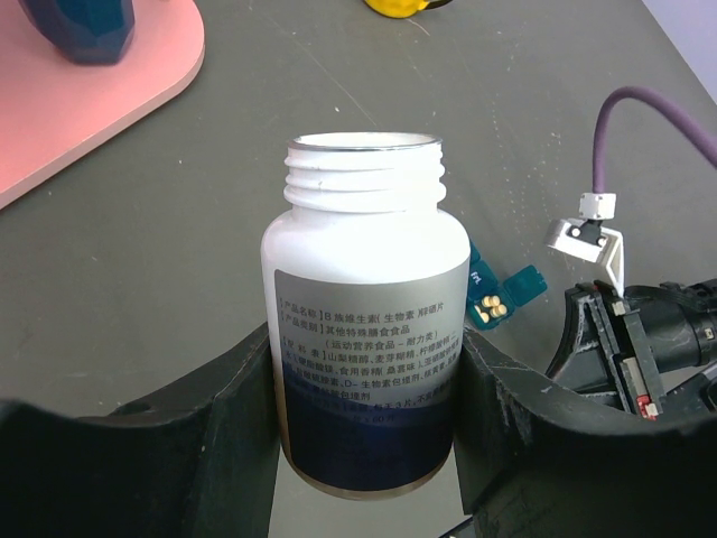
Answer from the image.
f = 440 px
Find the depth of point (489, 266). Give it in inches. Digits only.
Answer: 16.4
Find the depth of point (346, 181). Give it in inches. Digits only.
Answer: 3.4
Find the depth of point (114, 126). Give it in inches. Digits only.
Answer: 14.5
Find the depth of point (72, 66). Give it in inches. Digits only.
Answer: 14.5
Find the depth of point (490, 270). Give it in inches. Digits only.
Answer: 16.3
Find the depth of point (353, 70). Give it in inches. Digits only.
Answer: 19.2
